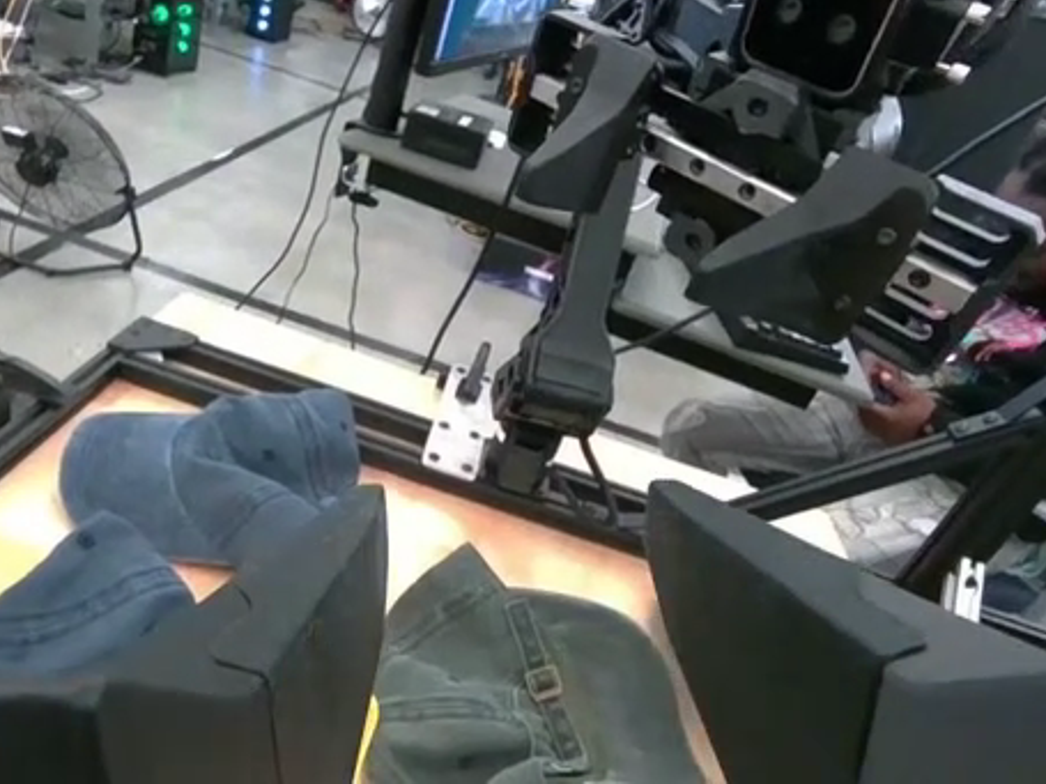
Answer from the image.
Query: Next: overall length of the hat at x=217, y=477. Answer in a sentence.
Result: It's 21.7 cm long.
